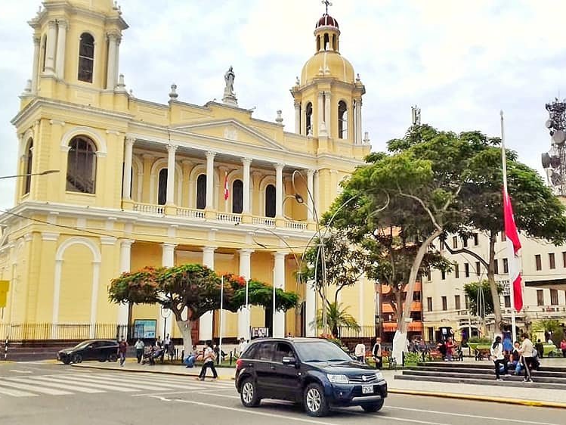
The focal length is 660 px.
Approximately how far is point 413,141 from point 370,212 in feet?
16.8

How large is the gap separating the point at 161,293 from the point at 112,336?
6.96 metres

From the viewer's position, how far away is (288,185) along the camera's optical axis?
52488 millimetres

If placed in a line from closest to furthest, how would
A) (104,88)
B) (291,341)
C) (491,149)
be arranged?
1. (291,341)
2. (491,149)
3. (104,88)

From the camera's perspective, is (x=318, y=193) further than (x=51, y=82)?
Yes

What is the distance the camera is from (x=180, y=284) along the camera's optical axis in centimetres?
3113

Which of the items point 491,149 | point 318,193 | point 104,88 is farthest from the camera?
point 318,193

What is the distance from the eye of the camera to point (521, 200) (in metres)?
31.2

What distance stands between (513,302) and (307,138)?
32945 millimetres

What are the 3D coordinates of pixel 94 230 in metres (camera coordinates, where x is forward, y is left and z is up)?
(39.97, 11.33, -1.07)

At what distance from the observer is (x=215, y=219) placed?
4491 cm

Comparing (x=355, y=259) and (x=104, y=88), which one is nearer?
(x=355, y=259)

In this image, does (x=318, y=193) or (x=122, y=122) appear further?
(x=318, y=193)

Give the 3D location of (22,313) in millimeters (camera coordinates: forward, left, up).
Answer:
(37555, 14636, -5669)

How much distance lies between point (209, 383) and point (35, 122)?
25.2 metres

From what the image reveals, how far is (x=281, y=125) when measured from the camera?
163 feet

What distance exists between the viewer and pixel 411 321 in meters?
68.5

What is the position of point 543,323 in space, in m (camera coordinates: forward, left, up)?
(49.31, -19.79, -8.41)

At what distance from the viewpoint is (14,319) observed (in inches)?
1517

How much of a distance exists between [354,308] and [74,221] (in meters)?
21.8

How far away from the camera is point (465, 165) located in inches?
1227

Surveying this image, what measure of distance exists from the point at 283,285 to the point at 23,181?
19116 millimetres

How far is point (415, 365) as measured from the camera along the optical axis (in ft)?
85.8
